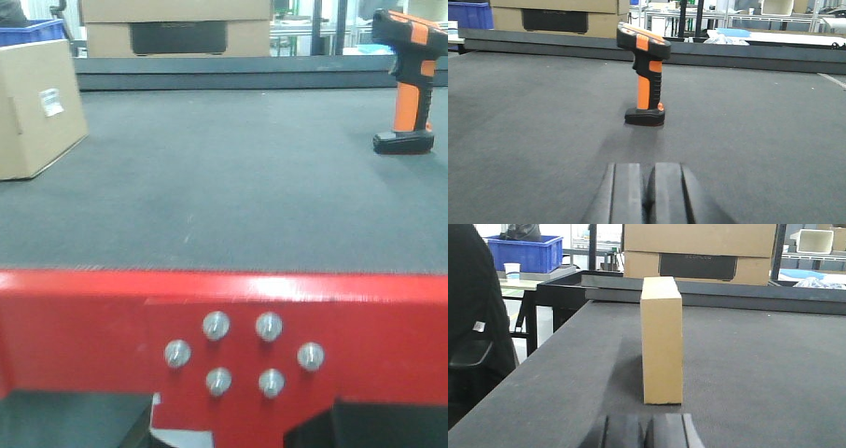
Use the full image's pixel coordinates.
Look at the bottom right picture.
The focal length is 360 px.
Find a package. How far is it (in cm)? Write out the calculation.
Pixel: (661, 340)
Edges: (641, 341), (682, 339)
Size in the image = √((682 - 641)² + (341 - 339)²) = 41 px
True size ≈ 5.4 cm
Distance = focal length · true size / size in the image = 360 · 5.4 / 41 = 47.4 cm
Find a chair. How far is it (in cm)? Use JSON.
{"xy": [456, 322], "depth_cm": 108.0}
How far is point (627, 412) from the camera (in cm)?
47.6
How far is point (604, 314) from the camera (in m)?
1.00
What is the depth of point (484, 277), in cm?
113.9
